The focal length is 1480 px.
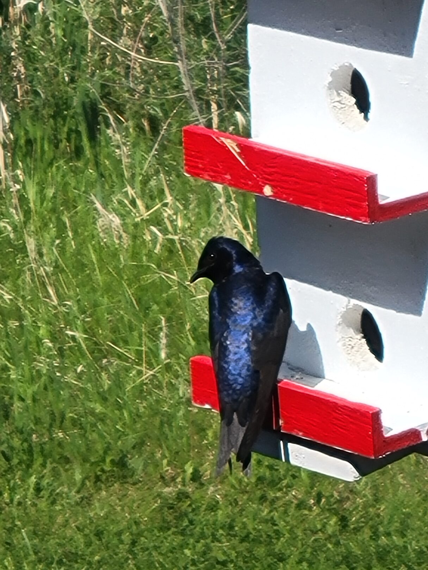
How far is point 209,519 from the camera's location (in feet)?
15.5

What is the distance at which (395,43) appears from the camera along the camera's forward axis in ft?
11.4

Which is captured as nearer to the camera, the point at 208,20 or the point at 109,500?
the point at 109,500

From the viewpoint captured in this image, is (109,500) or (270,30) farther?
(109,500)

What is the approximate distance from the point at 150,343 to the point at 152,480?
64 centimetres

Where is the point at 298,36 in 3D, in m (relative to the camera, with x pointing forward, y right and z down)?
(3.67, 0.21, -0.61)

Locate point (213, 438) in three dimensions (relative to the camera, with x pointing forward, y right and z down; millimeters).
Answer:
(5078, -1, 525)

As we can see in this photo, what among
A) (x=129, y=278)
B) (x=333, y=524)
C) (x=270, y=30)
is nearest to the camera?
(x=270, y=30)

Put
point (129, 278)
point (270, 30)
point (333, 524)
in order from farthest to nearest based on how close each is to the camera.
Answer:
point (129, 278) > point (333, 524) > point (270, 30)

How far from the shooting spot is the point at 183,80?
19.5 feet

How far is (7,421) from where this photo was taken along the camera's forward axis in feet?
17.4

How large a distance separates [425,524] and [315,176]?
156cm

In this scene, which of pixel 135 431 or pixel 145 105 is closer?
pixel 135 431

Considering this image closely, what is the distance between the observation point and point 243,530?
4641mm

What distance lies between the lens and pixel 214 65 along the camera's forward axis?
242 inches

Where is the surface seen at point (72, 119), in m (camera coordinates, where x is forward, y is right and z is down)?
(6.58, -0.63, -0.73)

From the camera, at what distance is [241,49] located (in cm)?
622

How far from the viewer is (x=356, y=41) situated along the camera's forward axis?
3.56m

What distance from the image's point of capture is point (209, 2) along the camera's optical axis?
19.7ft

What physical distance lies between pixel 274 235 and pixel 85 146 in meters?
2.68

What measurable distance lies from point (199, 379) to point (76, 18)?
302 cm

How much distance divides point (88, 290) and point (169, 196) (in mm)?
557

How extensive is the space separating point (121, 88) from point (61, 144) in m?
0.37
